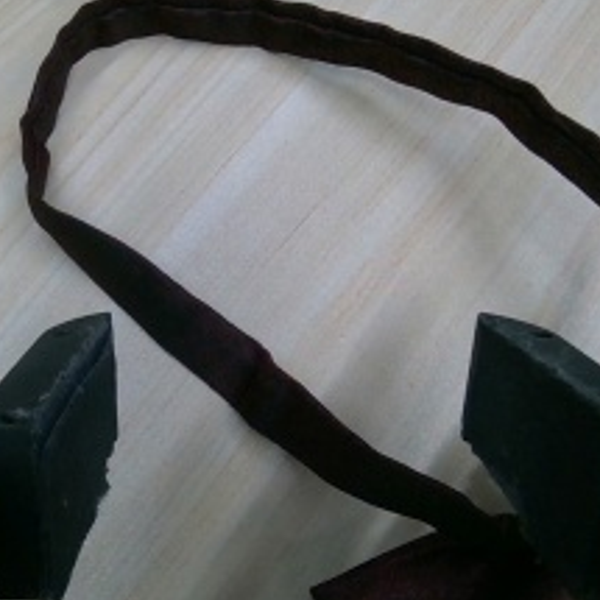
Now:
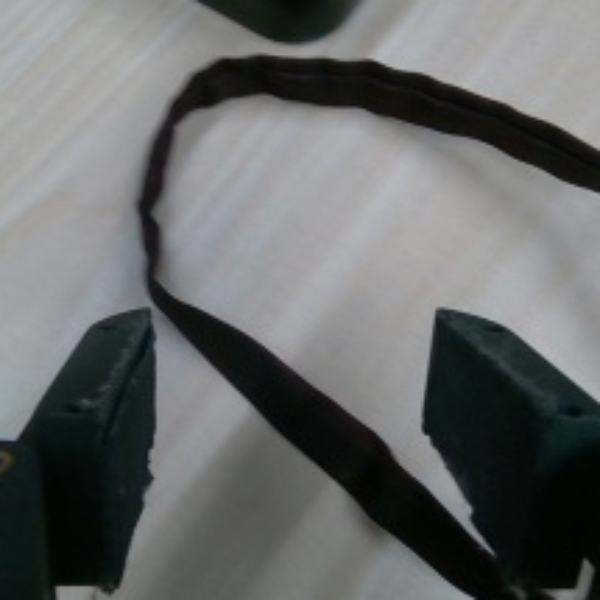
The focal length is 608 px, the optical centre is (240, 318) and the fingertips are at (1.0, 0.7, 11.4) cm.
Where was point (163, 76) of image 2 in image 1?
[60, 16]
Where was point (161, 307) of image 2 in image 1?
[48, 228]
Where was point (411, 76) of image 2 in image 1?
[298, 7]
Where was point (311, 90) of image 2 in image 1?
[203, 26]
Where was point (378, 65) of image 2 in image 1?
out of view
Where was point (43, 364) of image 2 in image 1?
out of view
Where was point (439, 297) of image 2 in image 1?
[329, 217]
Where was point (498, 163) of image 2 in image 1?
[387, 94]
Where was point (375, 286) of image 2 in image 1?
[266, 206]
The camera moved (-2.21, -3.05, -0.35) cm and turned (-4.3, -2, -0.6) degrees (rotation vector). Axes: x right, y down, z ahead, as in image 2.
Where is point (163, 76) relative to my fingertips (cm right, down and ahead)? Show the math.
In image 1: (60, 16)
Lens distortion: small
Corrected for the turn = (60, 16) rotated by (4.3, 2, 0.6) degrees = (79, -42)
Shift in y = -42 - 76 = -118 px
Pixels from centre = -42 - 318 = -360 px
Depth = (focal length * move down - pixels from centre * move ahead) / shift = (608 * (-3.05) - (-360) * (-0.35)) / (-118) = (-1854.4 - 126) / (-118) = -1980.4 / (-118) = 16.8 cm
Right of the camera = (x - centre x) * depth / focal length = (163 - 240) * 16.8 / 608 = -2.1 cm
Down from the camera = (y - centre y) * depth / focal length = (76 - 318) * 16.8 / 608 = -6.7 cm
From the fingertips = (right, down, depth) - fingertips = (-2.1, -6.7, 16.8) - (1.0, 0.7, 11.4) = (-3.1, -7.4, 5.4) cm
Between the fingers? no
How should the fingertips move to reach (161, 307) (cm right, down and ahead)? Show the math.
In image 1: (48, 228)
Lens distortion: small
Corrected for the turn = (48, 228) rotated by (4.3, 2, 0.6) degrees = (70, 180)
Shift in y = 180 - 307 = -127 px
Pixels from centre = 180 - 318 = -138 px
Depth = (focal length * move down - pixels from centre * move ahead) / shift = (608 * (-3.05) - (-138) * (-0.35)) / (-127) = (-1854.4 - 48.3) / (-127) = -1902.7 / (-127) = 15.0 cm
Right of the camera = (x - centre x) * depth / focal length = (161 - 240) * 15.0 / 608 = -1.9 cm
Down from the camera = (y - centre y) * depth / focal length = (307 - 318) * 15.0 / 608 = -0.3 cm
From the fingertips = (right, down, depth) - fingertips = (-1.9, -0.3, 15.0) - (1.0, 0.7, 11.4) = (-2.9, -1.0, 3.6) cm
Between the fingers? no
